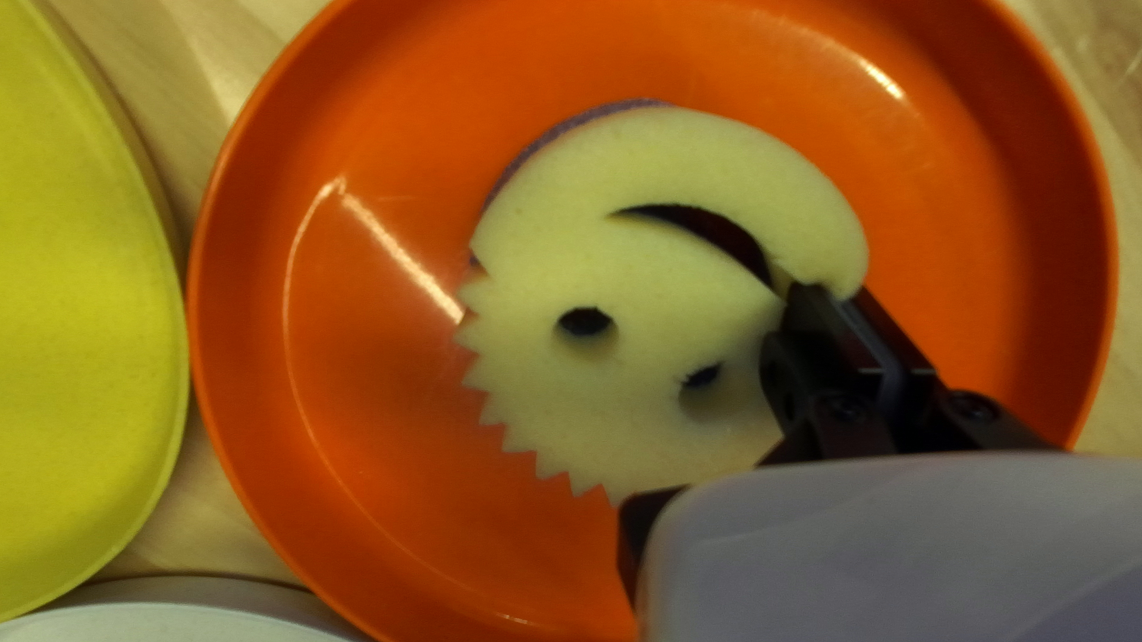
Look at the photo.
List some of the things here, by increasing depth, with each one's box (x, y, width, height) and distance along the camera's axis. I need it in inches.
1. orange plate: [190, 0, 926, 642], 6.9 in
2. yellow plate: [0, 0, 188, 621], 7.4 in

